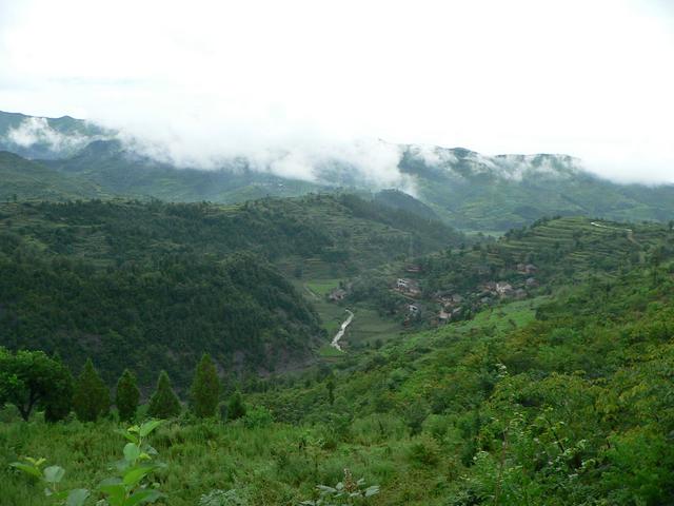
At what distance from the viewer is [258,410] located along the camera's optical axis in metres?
17.3

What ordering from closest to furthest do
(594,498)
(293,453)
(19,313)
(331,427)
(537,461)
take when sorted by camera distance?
1. (594,498)
2. (537,461)
3. (293,453)
4. (331,427)
5. (19,313)

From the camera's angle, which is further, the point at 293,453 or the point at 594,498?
the point at 293,453

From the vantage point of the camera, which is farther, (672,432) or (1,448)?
(1,448)

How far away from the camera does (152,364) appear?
259ft

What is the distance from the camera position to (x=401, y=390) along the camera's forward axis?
1193 inches

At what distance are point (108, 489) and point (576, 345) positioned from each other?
2273 centimetres

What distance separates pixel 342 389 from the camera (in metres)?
42.0

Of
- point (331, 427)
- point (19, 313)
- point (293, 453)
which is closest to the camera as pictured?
point (293, 453)

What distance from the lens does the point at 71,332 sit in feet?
249

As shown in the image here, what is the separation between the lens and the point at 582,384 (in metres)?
13.8

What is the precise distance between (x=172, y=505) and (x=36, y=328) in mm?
75881

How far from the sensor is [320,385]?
172 ft

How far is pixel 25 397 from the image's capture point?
33875 millimetres

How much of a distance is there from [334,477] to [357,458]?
1607 millimetres

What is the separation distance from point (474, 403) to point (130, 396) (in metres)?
24.5

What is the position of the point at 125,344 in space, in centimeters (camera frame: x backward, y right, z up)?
(-7944, -3297, -1422)

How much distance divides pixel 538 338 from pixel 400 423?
12.2 metres

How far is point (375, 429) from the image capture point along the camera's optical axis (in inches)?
639

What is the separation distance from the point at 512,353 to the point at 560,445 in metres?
16.1

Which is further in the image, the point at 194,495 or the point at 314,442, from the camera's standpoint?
the point at 314,442

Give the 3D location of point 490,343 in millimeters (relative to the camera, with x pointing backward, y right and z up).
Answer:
(-31562, 9505, -5585)

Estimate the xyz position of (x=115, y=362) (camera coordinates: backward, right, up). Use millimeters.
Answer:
(-75812, -33030, -16241)
